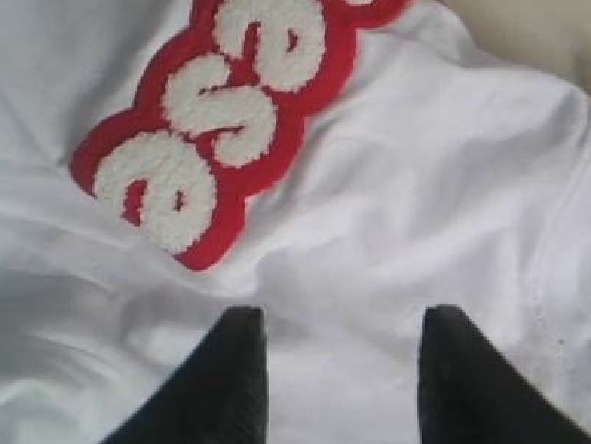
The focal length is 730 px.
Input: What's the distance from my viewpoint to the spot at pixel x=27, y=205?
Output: 28.8 cm
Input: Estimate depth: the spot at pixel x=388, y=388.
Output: 28.2 cm
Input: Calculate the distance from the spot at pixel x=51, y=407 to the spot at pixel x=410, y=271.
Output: 13.5 cm
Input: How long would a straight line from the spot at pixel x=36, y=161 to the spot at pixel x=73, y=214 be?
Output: 2.5 cm
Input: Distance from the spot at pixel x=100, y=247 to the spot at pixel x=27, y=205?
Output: 3.2 cm
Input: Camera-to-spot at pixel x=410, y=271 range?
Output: 28.3 cm
